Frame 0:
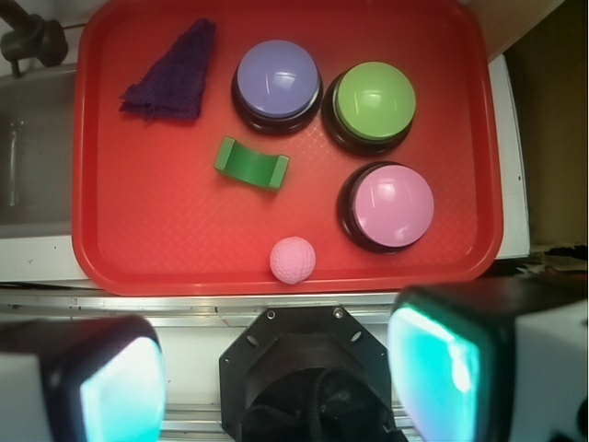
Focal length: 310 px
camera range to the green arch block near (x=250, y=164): 291 mm.
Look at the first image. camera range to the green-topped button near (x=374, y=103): 279 mm.
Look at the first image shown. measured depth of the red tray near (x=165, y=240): 300 mm.
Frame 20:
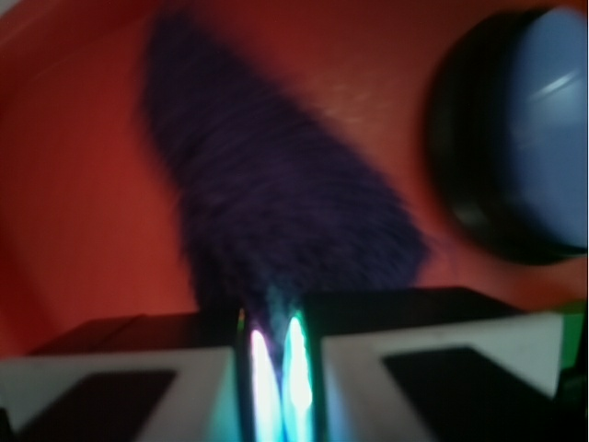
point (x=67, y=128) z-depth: 104 mm.
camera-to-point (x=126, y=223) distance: 108 mm.
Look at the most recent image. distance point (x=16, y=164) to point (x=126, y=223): 47 mm.
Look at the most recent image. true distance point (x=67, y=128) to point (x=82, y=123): 6 mm.
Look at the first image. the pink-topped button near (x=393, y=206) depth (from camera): 274 mm.
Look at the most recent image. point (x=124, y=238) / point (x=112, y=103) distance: 49 mm.
